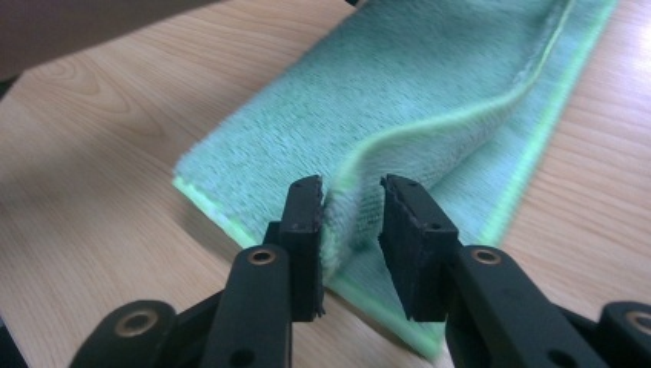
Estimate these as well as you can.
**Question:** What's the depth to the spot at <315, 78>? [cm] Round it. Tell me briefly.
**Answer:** About 18cm.

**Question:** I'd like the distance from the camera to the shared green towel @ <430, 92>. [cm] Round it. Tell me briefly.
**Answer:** Roughly 17cm.

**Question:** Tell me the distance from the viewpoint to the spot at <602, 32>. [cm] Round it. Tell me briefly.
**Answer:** Roughly 19cm.

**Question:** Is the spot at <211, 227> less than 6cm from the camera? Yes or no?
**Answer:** No

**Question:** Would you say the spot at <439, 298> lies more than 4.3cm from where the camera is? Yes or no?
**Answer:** Yes

